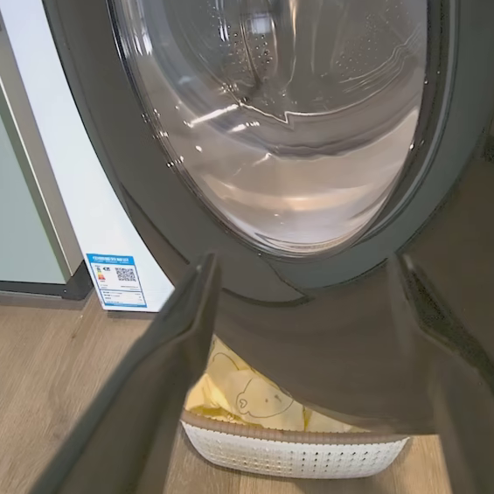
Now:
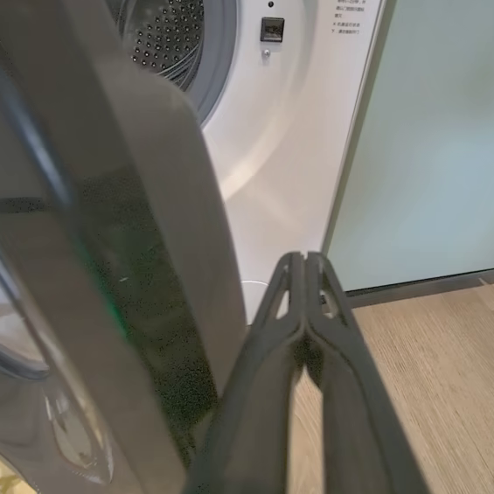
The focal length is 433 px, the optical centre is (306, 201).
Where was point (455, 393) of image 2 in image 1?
out of view
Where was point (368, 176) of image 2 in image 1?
out of view
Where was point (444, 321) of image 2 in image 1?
out of view
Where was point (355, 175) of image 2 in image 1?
out of view
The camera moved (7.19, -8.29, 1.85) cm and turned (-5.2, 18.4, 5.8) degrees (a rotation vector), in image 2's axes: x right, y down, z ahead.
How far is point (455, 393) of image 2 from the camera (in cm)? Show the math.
In image 1: out of view, so can't triangulate
Depth by eye ≈ 70.0 cm
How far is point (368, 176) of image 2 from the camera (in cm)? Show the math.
In image 1: out of view, so can't triangulate
Depth by eye ≈ 54.7 cm
